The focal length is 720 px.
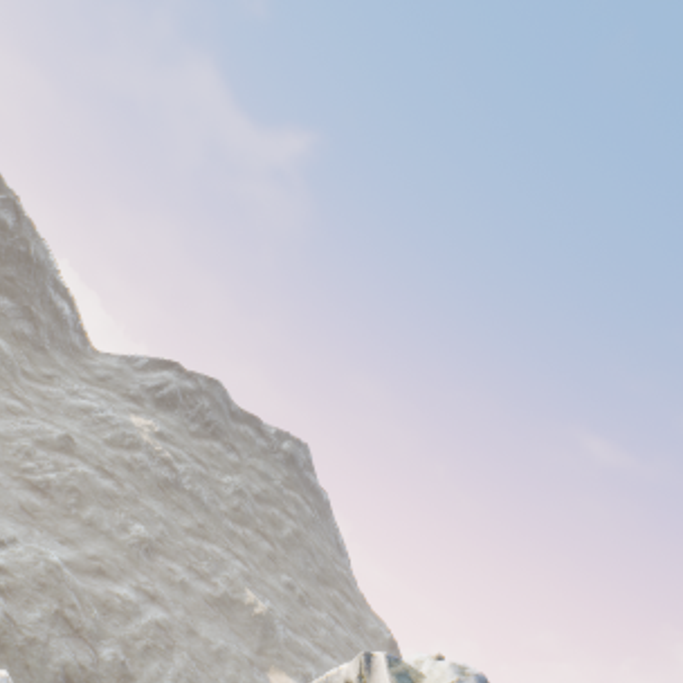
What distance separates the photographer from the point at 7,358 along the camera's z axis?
247ft

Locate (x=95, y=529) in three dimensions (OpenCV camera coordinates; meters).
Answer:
(-19.62, 14.89, 54.87)

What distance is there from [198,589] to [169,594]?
6.47m

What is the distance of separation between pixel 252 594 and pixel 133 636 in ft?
85.9

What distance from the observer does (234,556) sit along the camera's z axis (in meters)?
77.0

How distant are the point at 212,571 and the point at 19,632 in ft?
114

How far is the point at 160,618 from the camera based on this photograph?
4816 centimetres

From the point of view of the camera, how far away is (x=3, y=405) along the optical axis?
65.3 meters

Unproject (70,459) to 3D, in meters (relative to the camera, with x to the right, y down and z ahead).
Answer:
(-25.03, 10.91, 63.55)

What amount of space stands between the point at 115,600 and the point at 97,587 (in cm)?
153

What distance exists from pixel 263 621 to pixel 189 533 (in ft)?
41.4

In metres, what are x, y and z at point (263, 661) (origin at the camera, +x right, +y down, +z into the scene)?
(-6.72, 26.57, 58.81)

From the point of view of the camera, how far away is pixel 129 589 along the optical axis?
4895cm

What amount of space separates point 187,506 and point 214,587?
51.5 ft

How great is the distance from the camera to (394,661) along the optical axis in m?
8.78

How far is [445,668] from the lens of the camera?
9105mm

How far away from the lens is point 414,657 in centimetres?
1009

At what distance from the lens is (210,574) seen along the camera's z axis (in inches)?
2602

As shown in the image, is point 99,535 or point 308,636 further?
point 308,636
